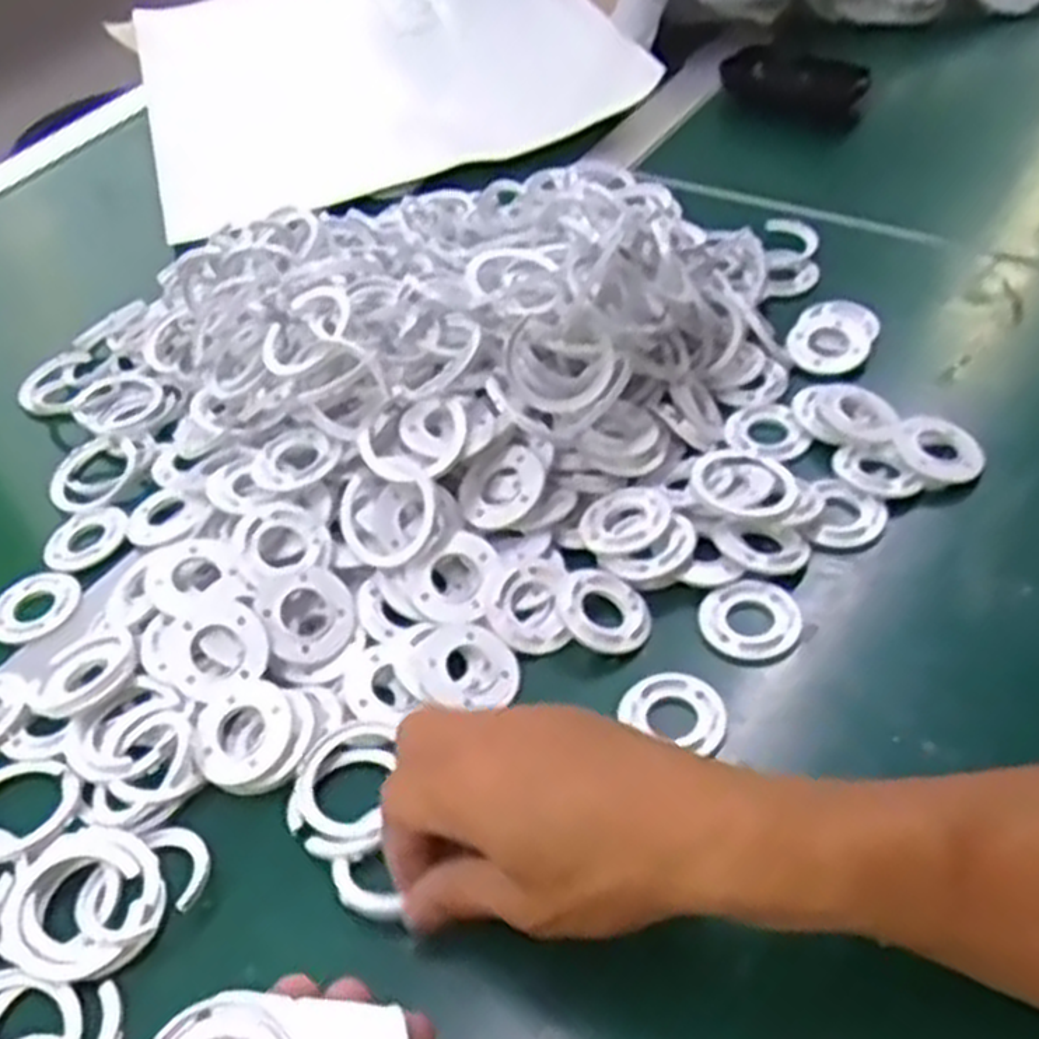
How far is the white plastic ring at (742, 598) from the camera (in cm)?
49.4
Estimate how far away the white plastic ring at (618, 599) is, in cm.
49.8
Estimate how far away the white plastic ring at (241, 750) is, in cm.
45.9
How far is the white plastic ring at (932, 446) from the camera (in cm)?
55.1
